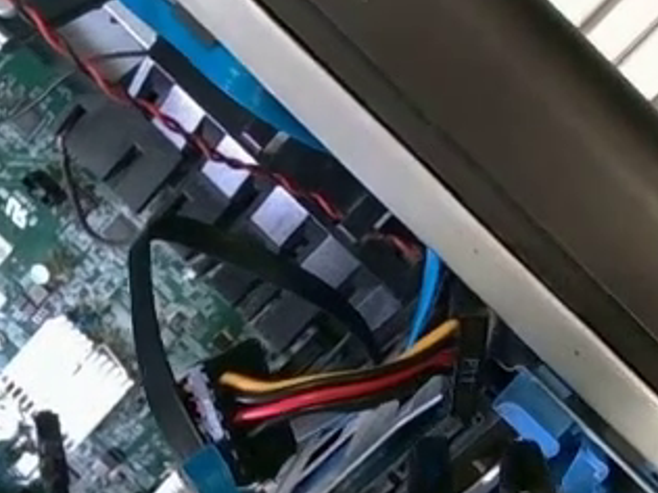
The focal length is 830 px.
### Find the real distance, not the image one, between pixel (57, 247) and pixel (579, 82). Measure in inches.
10.4 in.

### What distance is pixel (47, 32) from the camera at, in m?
0.176 m.

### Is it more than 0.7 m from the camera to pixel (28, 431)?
No.

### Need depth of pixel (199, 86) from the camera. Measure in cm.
23.7 cm.

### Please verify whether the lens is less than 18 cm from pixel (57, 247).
No.

